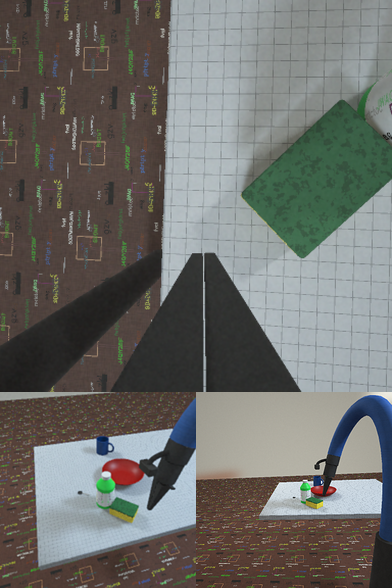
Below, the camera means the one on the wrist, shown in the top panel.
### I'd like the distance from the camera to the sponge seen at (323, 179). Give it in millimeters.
approx. 180 millimeters

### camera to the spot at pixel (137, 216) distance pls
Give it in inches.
approx. 44 inches

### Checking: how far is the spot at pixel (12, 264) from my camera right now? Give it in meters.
approx. 1.18 meters

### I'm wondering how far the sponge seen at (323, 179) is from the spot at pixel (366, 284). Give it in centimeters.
approx. 10 centimeters

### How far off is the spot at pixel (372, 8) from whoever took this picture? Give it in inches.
approx. 8 inches

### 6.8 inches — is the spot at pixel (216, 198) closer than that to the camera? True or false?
false

